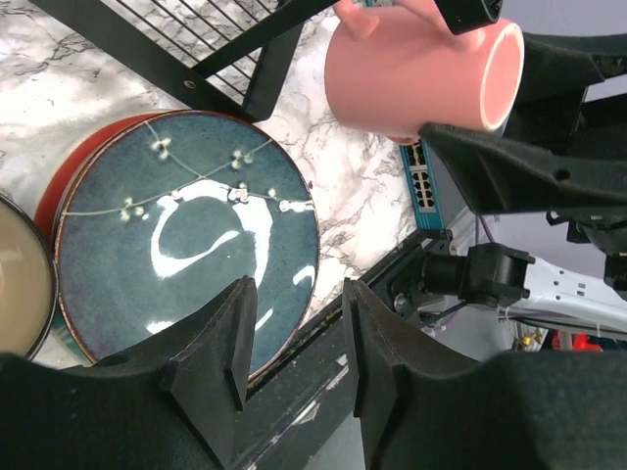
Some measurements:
(1) Where is the dark teal-blue plate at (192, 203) left-right relative to the gripper fingers, and how far? Give it in millimetres.
Solution: Left 88 mm
(2) Side offset from my fingertips to the mug at (399, 73)? Give it in millimetres.
Solution: Right 55 mm
